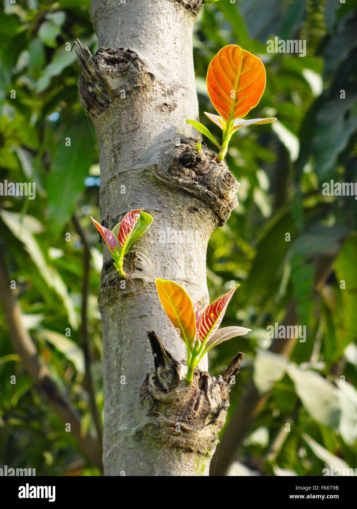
**Relative to the camera, is the knot on trunk at <183, 402> farther off than the young sprout at <233, 93>? Write 1 for yes and 0 for no.**
0

**please estimate depth for the red leaf at <214, 315>**
Estimated at 27.4 inches.

**nearer the camera? the point at <157, 31> or the point at <178, 371>**
The point at <178, 371> is nearer the lens.

**Estimate the distance that separates the knot on trunk at <183, 402> and the red leaf at <214, 315>.**
Estimated: 3.3 inches.

**What's the depth to the point at <117, 41>?**
That's 32.3 inches.

**In the actual world, the point at <135, 85> is how far from the young sprout at <233, 93>?**
Somewhere around 3.9 inches.

